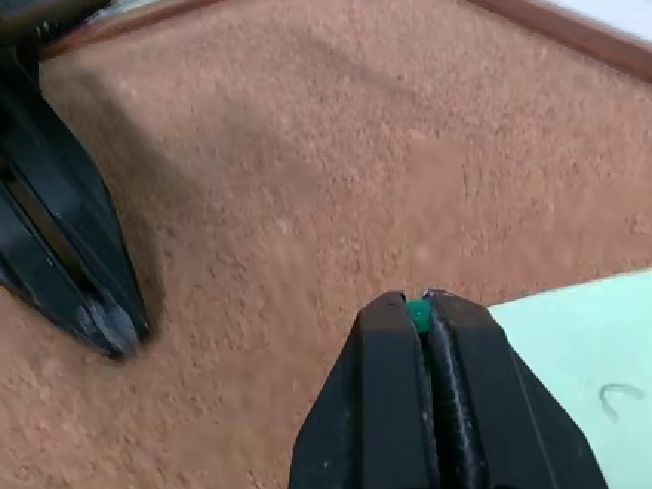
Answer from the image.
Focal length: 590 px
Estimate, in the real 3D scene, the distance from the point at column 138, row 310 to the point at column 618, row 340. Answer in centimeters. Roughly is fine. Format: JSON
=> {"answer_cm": 10}
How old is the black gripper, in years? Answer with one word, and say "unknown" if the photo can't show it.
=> Unknown
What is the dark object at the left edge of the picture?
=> It is a black, tapered piece of equipment that looks like another gripper's finger.
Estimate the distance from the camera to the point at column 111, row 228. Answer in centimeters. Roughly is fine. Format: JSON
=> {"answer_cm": 13}
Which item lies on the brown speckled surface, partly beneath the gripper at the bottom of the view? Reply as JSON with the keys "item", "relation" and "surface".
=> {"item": "pale green sheet", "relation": "on", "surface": "brown speckled surface"}
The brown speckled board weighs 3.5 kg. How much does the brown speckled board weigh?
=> It weighs 3.5 kg.
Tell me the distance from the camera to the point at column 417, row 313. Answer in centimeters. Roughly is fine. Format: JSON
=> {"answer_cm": 9}
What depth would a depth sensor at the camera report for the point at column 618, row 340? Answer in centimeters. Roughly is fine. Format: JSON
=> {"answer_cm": 11}
